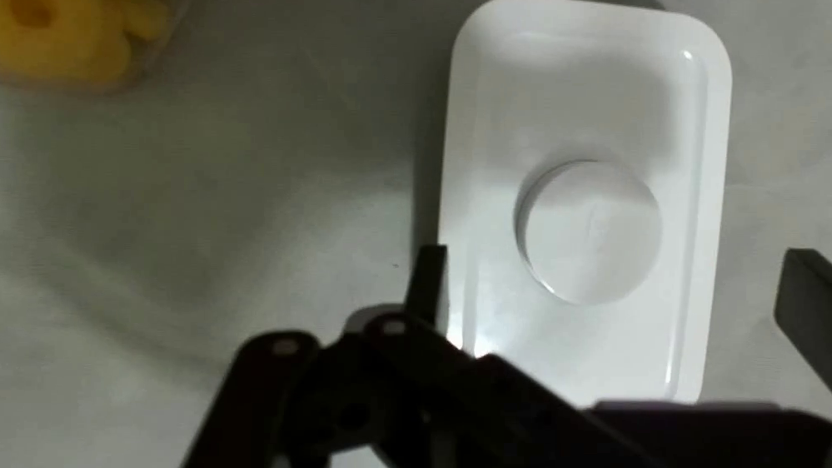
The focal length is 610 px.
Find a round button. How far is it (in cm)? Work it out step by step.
Pixel: (587, 222)
Edge pixels: (516, 233), (660, 233)
Size in pixels = 660 - 516 = 144 px
Actual size ≈ 5.2 cm
Depth = focal length × actual size / size in pixels = 610 × 5.2 / 144 = 22.0 cm
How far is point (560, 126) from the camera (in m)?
0.226
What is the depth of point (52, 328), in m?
0.215
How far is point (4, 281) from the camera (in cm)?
21.0
